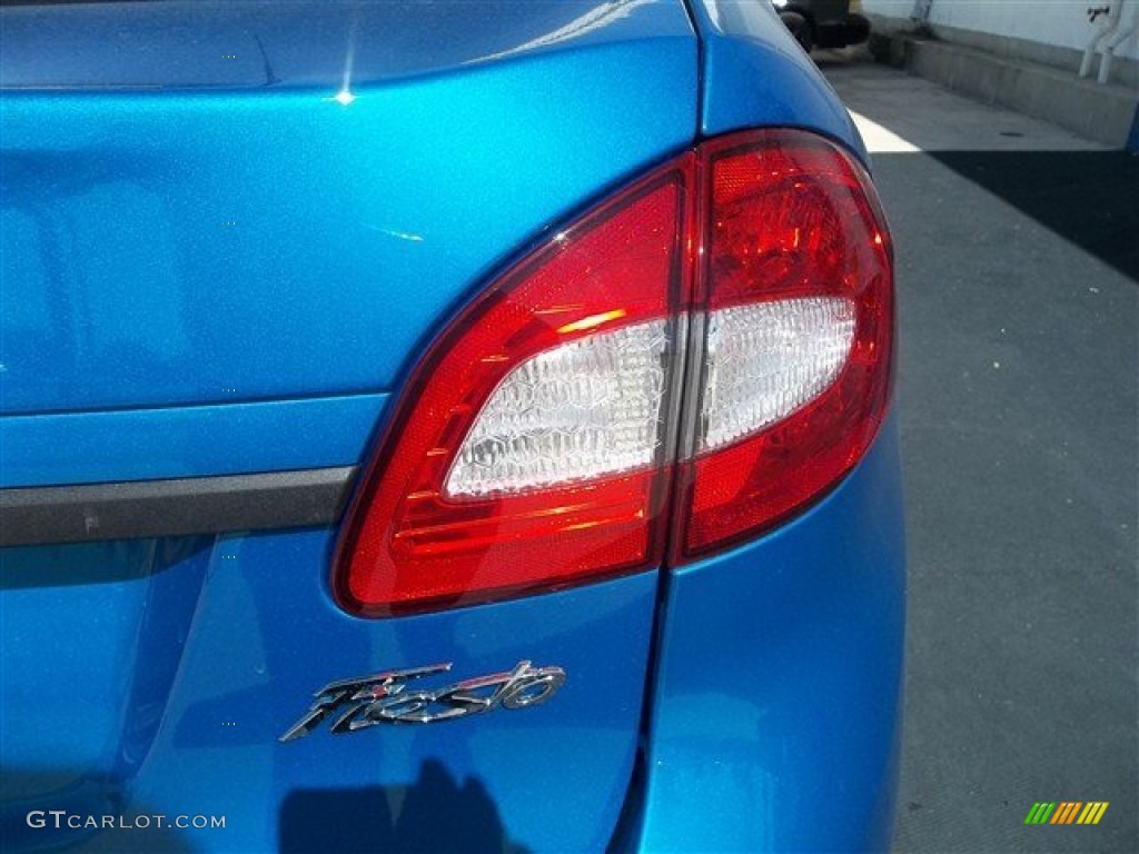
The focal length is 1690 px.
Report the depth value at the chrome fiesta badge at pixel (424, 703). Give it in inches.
38.1 inches or so.
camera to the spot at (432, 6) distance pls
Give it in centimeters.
It's roughly 102.4 centimeters from the lens.
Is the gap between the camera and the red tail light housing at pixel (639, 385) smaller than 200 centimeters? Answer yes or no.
yes
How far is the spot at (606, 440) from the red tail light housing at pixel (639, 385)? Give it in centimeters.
Estimated: 3.6 centimeters.
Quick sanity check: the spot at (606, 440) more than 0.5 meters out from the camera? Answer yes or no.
yes
